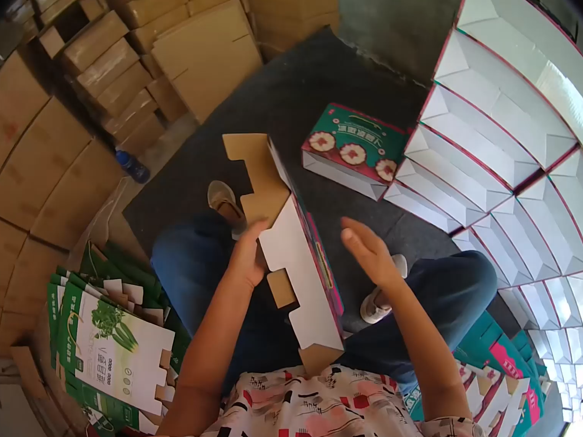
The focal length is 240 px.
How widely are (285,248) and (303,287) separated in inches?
2.85

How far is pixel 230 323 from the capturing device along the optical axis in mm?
318

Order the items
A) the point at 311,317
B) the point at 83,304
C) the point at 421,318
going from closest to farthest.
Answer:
the point at 421,318 → the point at 311,317 → the point at 83,304

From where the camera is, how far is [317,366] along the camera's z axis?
337 mm

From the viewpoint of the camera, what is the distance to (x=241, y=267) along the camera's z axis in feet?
1.11

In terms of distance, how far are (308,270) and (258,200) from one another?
0.15m

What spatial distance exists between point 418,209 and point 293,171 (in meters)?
0.57

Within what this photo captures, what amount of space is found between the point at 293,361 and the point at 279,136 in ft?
3.09

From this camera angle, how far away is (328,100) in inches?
41.08

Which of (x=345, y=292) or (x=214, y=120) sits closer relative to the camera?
(x=345, y=292)

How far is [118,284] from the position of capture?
590 mm

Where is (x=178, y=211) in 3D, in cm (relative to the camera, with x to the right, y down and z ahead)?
(-43.5, -3.0, 83.2)

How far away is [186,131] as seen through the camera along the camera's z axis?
3.197 ft

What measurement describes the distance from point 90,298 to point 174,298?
0.44 meters

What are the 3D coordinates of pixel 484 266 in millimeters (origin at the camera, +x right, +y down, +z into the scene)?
(334, 77, 299)

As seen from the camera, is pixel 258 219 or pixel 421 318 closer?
pixel 421 318

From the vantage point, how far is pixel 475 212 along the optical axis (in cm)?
59.3

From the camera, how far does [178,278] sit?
1.173 ft

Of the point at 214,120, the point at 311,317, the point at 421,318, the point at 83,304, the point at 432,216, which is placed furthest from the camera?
the point at 214,120

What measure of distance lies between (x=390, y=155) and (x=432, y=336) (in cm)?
65.3

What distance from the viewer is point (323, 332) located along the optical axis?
366 millimetres

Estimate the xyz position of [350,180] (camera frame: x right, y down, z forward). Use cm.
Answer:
(21.2, -13.6, 81.8)

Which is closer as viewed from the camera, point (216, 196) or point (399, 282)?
point (399, 282)
